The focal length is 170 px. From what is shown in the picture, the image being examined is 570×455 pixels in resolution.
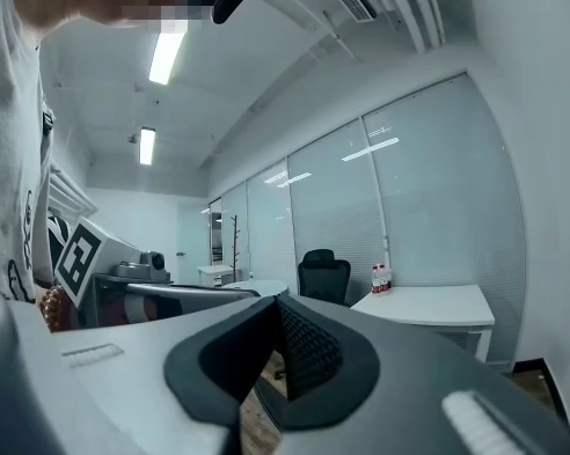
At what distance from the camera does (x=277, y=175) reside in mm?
2235

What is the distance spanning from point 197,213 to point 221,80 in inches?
120.28

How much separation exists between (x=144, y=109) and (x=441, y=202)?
3487mm

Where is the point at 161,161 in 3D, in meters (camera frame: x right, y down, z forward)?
(-2.794, -1.453, 3.291)

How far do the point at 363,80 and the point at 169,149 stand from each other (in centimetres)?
350.4

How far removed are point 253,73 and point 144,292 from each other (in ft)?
7.786

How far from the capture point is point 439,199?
38.67 inches

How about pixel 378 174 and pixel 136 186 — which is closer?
pixel 378 174

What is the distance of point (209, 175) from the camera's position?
411.0cm

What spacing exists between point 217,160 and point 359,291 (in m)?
3.841

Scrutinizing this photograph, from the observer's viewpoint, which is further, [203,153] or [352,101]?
[203,153]

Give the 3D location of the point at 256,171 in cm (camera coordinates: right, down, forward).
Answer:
(-43.5, -84.9, 256.9)

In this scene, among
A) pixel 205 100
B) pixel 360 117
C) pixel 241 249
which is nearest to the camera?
pixel 360 117

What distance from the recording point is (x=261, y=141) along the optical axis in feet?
8.108

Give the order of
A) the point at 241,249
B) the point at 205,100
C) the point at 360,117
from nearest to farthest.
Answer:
the point at 360,117 → the point at 205,100 → the point at 241,249

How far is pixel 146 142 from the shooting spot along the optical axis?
74.18 inches

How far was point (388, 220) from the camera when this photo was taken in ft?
4.204

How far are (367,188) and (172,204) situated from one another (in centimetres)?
393.3

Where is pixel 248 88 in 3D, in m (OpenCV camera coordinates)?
(-0.464, -1.763, 1.814)

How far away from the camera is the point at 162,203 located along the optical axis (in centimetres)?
341.5

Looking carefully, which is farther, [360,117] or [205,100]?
[205,100]

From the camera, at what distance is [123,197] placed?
2.853 metres

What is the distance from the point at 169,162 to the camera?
134.39 inches
